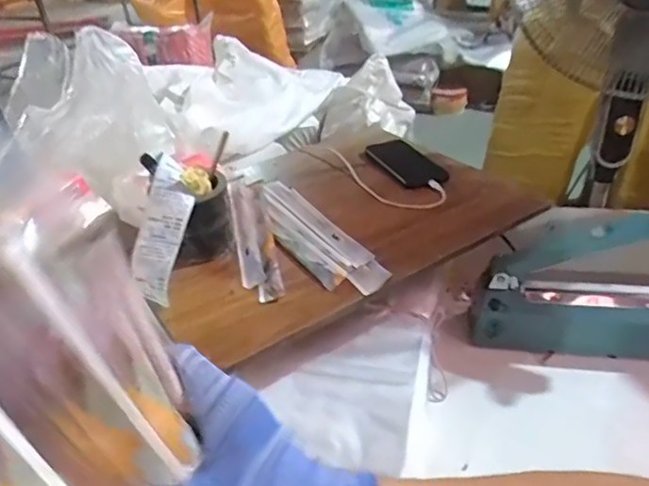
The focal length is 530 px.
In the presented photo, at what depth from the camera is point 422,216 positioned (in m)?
0.740

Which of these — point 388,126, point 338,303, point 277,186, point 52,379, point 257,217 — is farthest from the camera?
point 388,126

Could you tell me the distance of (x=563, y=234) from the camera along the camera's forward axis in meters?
0.762

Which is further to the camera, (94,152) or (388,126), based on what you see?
(388,126)

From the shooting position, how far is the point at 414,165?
2.898 feet

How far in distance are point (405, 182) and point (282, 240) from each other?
25.7 cm

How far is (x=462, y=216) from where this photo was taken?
751mm

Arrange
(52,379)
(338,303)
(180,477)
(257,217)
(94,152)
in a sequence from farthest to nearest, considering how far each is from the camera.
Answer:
(94,152), (257,217), (338,303), (180,477), (52,379)

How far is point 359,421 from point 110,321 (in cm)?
37.9

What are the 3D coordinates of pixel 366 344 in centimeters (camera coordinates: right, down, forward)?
(5.1, 12.3, 64.1)

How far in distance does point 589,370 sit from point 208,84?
1.565 meters

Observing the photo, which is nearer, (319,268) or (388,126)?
(319,268)

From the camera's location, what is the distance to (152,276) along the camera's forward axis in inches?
23.67

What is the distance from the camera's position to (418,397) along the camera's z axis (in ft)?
2.198

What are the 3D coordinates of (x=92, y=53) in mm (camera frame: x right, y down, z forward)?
(-510, -418, 1165)

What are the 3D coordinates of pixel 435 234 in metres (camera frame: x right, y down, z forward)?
(0.152, -0.012, 0.728)

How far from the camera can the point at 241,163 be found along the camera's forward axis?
1664mm

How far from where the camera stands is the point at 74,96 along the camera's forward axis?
3.844ft

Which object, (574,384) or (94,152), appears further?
(94,152)

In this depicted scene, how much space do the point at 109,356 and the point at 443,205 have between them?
24.18 inches

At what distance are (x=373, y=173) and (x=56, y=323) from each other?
70.7 cm

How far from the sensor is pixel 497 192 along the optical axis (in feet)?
2.502
